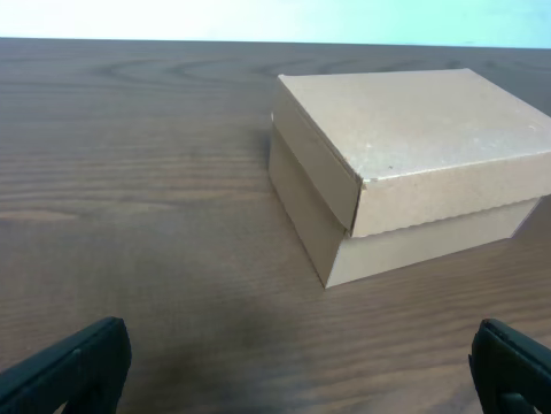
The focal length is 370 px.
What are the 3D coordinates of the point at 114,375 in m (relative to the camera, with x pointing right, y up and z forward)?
(-0.040, -0.042, 0.094)

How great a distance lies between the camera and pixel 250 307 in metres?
0.253

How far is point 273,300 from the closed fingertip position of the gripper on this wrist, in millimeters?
166

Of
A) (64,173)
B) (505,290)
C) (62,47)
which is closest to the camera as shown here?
(505,290)

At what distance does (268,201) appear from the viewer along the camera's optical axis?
329mm

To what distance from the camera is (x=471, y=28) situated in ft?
2.208

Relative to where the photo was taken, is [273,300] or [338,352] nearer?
[338,352]

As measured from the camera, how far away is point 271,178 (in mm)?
345

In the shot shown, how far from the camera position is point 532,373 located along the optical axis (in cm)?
6.9

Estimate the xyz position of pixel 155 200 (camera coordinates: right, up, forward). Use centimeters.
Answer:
(-9.9, 0.5, 31.7)

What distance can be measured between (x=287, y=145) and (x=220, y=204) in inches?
3.10

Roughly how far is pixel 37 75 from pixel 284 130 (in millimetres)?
341

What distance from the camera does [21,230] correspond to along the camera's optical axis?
0.282m

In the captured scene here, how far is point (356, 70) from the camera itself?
553 millimetres

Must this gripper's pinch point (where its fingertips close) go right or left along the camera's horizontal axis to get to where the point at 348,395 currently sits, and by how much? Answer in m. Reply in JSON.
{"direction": "right", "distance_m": 0.038}

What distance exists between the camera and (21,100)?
1.333ft

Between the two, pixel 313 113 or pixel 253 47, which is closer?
pixel 313 113

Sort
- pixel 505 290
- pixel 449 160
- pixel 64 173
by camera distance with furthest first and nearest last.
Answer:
pixel 64 173 → pixel 505 290 → pixel 449 160

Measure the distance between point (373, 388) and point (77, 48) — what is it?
1.761 ft

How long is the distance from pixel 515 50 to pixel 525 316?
0.668m

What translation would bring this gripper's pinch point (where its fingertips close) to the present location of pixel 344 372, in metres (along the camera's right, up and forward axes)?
(0.038, -0.067, 0.131)

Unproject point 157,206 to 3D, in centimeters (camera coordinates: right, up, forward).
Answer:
(-9.6, 0.0, 31.3)

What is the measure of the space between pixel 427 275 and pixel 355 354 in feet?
0.311

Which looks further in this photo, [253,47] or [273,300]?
[253,47]

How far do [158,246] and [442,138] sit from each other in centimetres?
21.2

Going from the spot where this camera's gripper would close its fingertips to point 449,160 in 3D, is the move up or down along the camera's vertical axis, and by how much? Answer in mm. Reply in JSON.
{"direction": "up", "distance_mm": 61}

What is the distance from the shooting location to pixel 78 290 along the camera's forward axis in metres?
0.251
